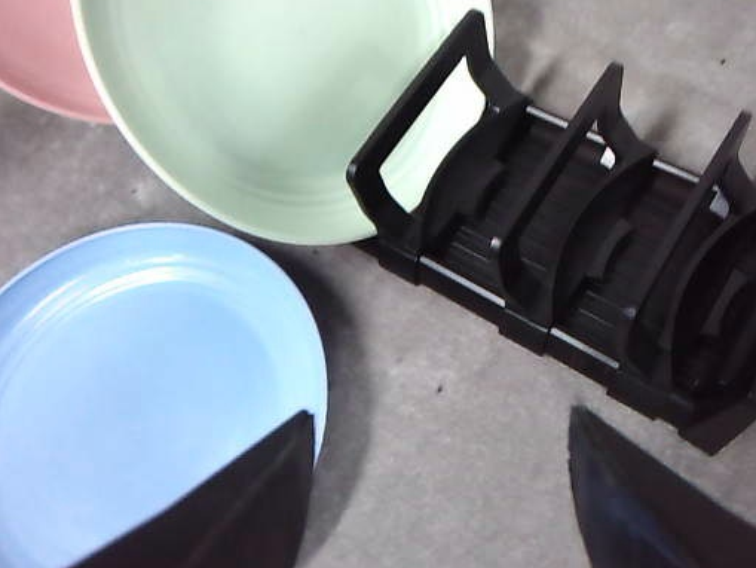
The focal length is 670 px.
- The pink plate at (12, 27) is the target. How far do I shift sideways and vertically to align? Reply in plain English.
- 8.3 inches to the left and 2.5 inches up to line up with the pink plate at (12, 27).
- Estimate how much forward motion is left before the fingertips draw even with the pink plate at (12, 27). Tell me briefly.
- Roughly 9.8 inches.
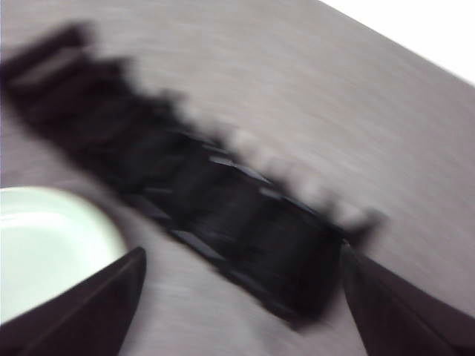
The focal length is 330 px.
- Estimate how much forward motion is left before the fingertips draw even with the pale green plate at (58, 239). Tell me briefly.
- Roughly 7.0 inches.
